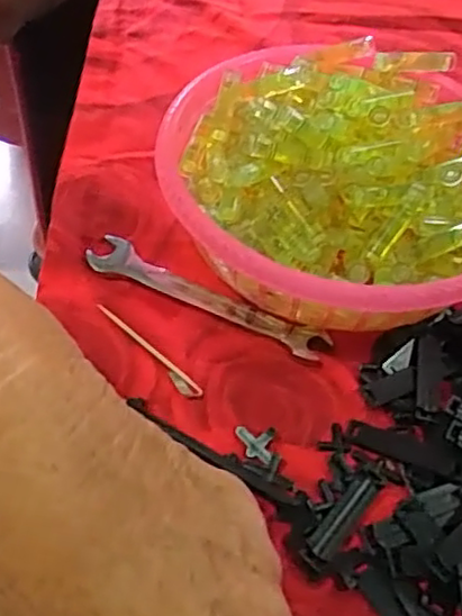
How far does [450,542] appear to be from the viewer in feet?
0.889

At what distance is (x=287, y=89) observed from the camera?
1.157ft

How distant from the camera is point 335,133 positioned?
345 millimetres

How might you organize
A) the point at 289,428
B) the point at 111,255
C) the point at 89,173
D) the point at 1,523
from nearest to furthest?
the point at 1,523 < the point at 289,428 < the point at 111,255 < the point at 89,173

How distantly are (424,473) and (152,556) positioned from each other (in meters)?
0.164

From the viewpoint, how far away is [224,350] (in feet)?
1.057

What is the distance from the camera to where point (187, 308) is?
0.332m

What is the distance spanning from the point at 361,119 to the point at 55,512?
0.263 meters

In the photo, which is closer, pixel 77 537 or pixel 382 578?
pixel 77 537

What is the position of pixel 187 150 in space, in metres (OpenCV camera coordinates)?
(-0.021, -0.076, 0.347)

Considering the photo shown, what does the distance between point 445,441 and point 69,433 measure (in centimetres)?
19.0

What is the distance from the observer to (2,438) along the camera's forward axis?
145 mm

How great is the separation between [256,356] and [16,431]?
185mm

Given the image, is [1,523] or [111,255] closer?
[1,523]

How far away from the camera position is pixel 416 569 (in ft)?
0.883

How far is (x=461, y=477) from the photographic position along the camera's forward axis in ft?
0.950

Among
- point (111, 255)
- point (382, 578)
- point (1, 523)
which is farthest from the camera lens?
point (111, 255)

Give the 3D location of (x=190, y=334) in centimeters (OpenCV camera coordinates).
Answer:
(-1.8, 1.2, 32.4)

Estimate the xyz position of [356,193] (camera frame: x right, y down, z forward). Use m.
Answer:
(0.057, -0.053, 0.338)

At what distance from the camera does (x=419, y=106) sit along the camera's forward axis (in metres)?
0.362

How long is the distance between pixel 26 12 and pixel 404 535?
16.77 inches

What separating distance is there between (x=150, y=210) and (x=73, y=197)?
4.0 centimetres

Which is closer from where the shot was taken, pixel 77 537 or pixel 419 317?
pixel 77 537
